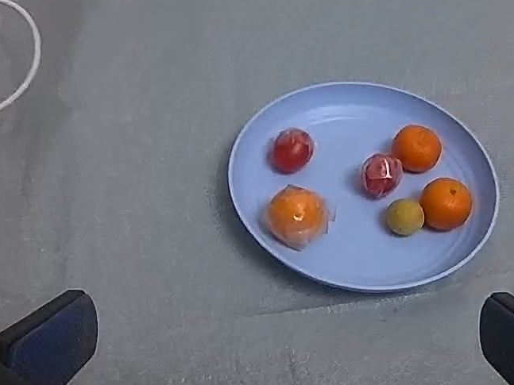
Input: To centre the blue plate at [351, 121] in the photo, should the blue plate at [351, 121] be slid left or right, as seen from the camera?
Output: left
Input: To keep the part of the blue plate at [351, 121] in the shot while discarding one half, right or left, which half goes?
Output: left
